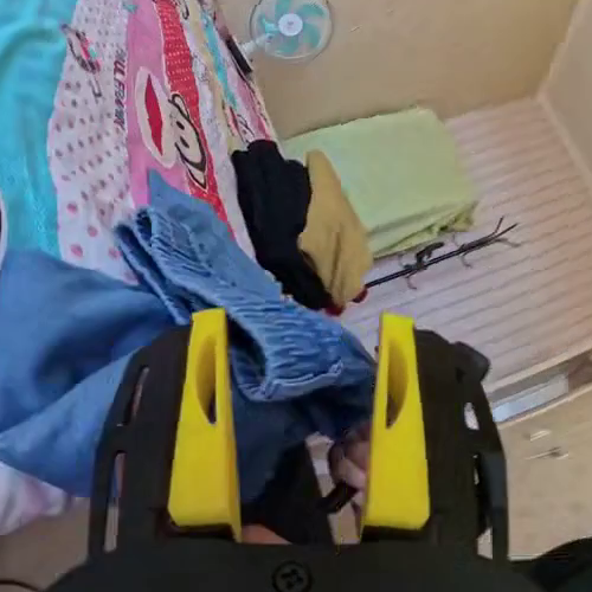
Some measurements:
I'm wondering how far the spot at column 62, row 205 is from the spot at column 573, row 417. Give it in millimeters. 1959 mm
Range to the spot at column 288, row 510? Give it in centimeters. 40.3 cm
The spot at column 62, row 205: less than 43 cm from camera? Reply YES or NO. YES
